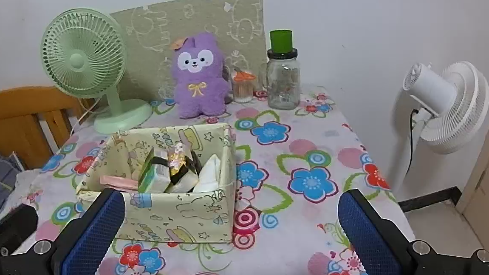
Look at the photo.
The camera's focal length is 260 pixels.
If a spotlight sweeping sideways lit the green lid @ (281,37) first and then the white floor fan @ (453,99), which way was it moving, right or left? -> right
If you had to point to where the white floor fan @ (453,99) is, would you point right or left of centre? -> right
